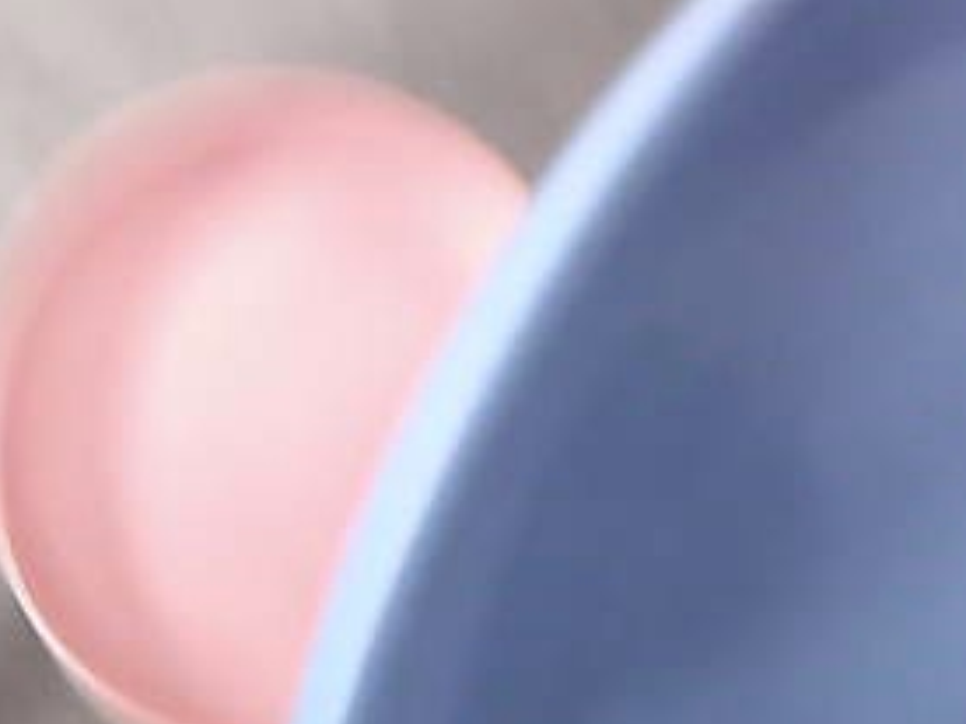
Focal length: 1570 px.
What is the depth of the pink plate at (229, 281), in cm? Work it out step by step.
Physical size ≈ 19.0 cm
Edges: (66, 665), (330, 74)
Size in pixels = √((330 − 66)² + (665 − 74)²) = 647 px
Depth = focal length × physical size / size in pixels = 1570 × 19.0 / 647 = 46.1 cm
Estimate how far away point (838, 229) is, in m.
0.14
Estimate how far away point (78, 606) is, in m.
0.47
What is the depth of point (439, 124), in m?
0.47
